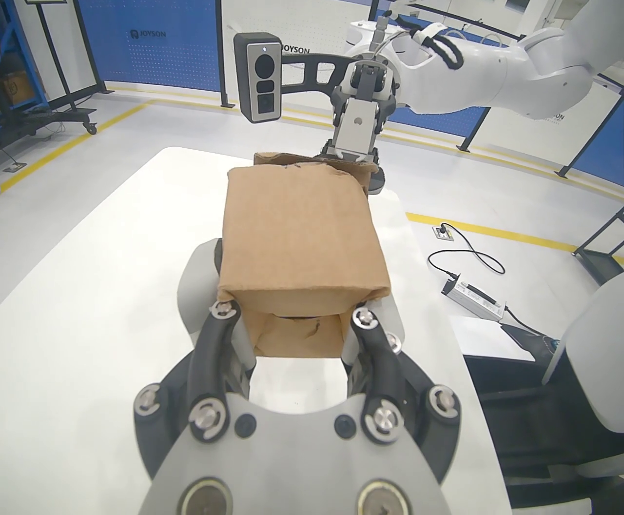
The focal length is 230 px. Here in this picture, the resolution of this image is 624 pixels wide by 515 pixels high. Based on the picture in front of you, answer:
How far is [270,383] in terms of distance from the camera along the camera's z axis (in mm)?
248

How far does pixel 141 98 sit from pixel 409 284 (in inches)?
140.07

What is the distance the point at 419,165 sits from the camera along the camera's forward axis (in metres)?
2.33

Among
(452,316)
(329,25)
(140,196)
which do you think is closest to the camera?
(140,196)

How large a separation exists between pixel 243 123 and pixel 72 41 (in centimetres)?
197.6

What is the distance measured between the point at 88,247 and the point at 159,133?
2.20 meters

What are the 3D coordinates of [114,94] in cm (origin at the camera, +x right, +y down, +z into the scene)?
(-219.3, -199.5, 259.0)

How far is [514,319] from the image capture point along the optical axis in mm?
1133

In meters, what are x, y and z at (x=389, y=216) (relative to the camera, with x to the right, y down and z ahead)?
(0.204, -0.100, 0.515)

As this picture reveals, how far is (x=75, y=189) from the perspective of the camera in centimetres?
133.8

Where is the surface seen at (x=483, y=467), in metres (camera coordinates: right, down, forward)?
(0.194, 0.215, 0.221)

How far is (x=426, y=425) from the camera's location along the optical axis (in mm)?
65

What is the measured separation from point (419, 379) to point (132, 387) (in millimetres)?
264

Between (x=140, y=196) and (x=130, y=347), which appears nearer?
(x=130, y=347)

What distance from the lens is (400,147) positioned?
2.60m

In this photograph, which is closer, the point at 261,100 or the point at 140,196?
the point at 261,100

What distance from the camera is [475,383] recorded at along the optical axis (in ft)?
1.93

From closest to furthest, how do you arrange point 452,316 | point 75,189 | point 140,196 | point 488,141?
point 140,196
point 452,316
point 75,189
point 488,141

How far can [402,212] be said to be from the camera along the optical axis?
0.54 meters

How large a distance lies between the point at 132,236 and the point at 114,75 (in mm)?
3554

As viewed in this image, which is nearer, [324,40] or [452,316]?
[452,316]

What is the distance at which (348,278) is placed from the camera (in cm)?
9.7

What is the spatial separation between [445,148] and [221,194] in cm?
329.1
